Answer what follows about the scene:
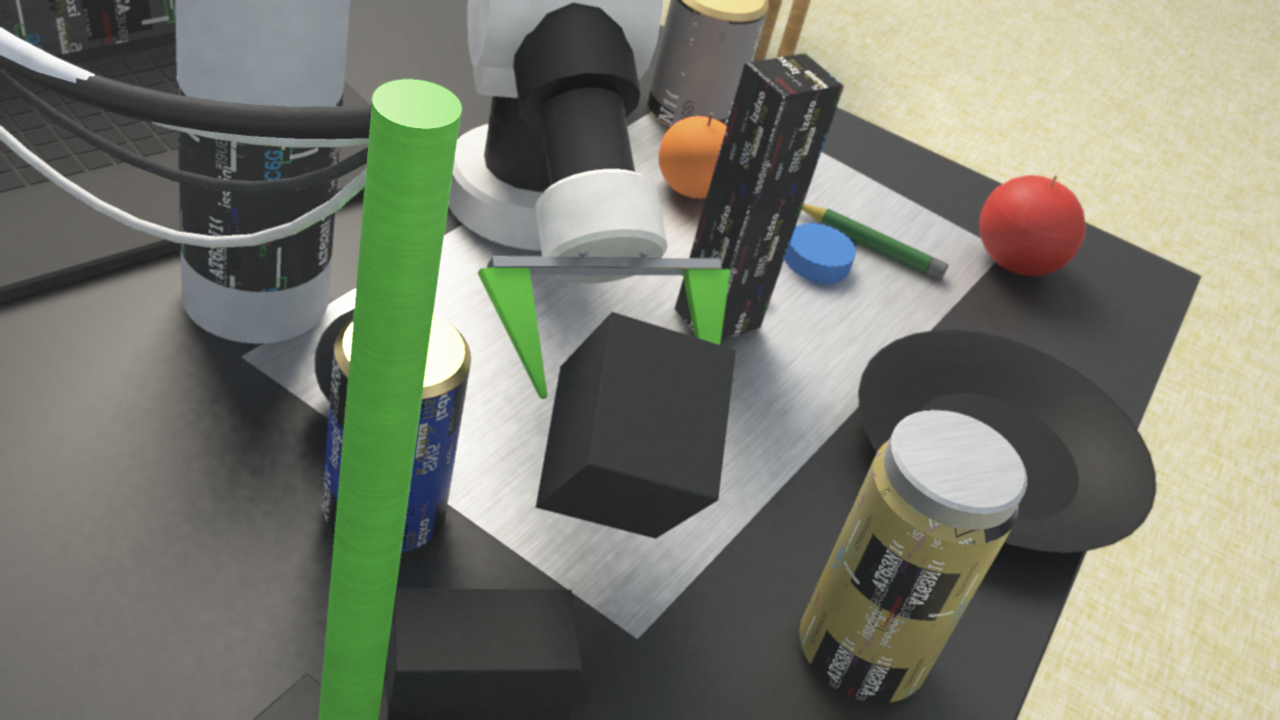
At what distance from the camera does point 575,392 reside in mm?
687

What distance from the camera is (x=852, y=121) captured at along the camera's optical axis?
3.824 ft

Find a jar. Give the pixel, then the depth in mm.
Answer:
[911, 554], 641 mm

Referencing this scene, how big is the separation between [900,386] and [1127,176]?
2141 mm

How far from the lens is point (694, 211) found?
1018 mm

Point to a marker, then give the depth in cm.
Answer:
(878, 241), 101.9 cm

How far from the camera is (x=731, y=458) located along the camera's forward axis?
0.83 m

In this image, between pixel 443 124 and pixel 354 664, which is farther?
pixel 354 664

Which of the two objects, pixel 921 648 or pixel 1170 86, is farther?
pixel 1170 86

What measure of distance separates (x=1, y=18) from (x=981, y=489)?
2.363 feet

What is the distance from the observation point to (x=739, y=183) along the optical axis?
83.5 cm

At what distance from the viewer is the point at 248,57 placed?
0.69m

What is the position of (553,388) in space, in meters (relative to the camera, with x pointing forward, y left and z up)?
(0.847, 0.053, -0.017)

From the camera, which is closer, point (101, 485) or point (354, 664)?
point (354, 664)

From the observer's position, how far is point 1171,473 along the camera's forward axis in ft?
7.07

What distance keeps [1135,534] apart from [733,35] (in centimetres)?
130.0

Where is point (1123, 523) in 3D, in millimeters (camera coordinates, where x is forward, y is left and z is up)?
(831, -291, -98)

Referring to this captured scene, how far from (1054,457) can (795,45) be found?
158.3 centimetres

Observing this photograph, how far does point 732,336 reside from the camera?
919 millimetres
